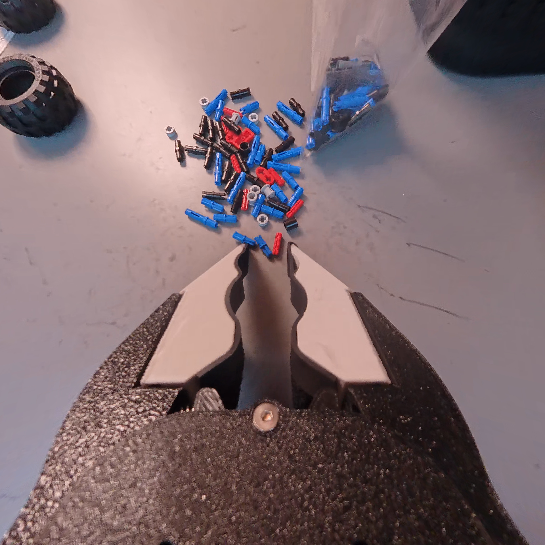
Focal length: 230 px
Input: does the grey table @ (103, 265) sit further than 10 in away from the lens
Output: no
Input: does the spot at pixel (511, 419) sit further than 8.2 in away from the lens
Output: no
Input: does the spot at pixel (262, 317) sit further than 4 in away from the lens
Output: yes
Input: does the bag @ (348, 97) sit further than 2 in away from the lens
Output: yes
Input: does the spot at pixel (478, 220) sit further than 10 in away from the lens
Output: no
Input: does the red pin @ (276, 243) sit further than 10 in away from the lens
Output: no
